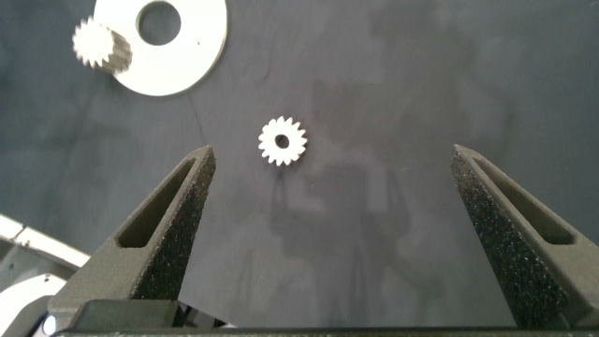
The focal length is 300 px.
Can you measure the loose gear seen at (283, 141) to the spot at (69, 75) (cm)?

24.6 cm.

Estimate the distance between the camera and the loose gear seen at (283, 141). [cm]

28.3 cm.

Distance between the spot at (469, 79) and the spot at (307, 262) please
[cm]

23.0 cm.

Say which is nearer to the lens: the spot at (527, 22) or the spot at (35, 289).

The spot at (527, 22).

From the camera's point of view, is the spot at (503, 104) or the spot at (69, 75) farther away?

The spot at (69, 75).

